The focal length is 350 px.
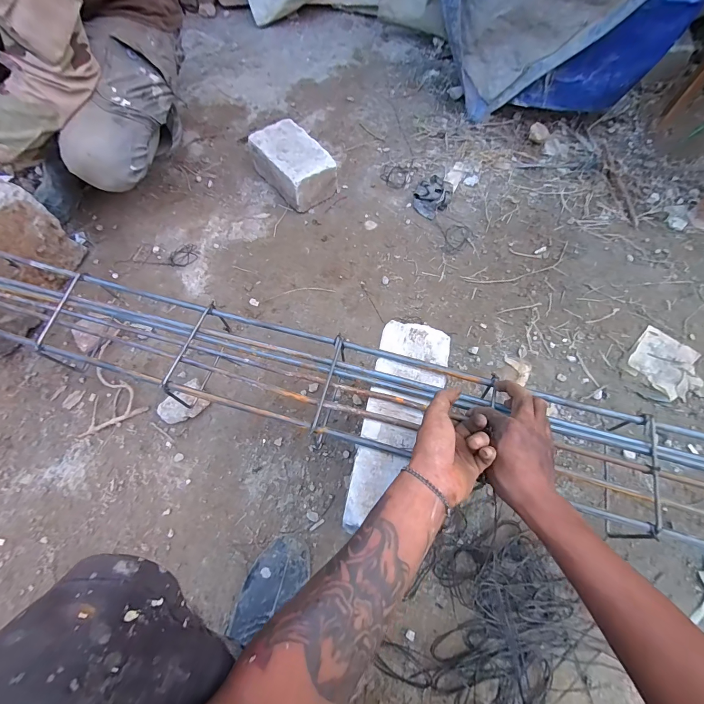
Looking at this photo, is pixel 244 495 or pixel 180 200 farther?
pixel 180 200

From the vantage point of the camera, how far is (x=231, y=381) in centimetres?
70.3

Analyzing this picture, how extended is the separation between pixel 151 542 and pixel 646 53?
1.468 meters

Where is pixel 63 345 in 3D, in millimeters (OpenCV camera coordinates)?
(-633, -14, 775)

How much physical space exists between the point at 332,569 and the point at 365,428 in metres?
0.188

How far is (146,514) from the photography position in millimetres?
614

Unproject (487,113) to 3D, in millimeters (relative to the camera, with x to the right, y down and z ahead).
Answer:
(395, -695, 1033)

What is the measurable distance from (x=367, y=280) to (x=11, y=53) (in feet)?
2.366

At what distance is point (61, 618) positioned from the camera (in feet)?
0.640

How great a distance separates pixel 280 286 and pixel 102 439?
466 millimetres

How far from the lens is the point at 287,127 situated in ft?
2.912

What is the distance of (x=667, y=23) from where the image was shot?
77.5cm

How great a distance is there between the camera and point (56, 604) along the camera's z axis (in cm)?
20.2

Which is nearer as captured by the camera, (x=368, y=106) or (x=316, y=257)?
(x=316, y=257)

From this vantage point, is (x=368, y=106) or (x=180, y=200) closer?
(x=180, y=200)

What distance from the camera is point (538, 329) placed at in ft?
2.455

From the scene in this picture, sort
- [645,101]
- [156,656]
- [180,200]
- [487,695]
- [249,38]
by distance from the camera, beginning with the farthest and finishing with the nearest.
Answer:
[249,38] > [645,101] > [180,200] > [487,695] > [156,656]

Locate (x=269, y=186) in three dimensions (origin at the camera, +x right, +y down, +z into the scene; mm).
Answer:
(-221, -444, 952)

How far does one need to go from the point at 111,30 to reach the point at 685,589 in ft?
4.620

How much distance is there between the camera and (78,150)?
0.691 metres

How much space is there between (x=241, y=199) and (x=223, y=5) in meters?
0.983

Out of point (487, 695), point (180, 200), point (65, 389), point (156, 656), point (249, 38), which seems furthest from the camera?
point (249, 38)

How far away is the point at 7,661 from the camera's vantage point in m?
0.179
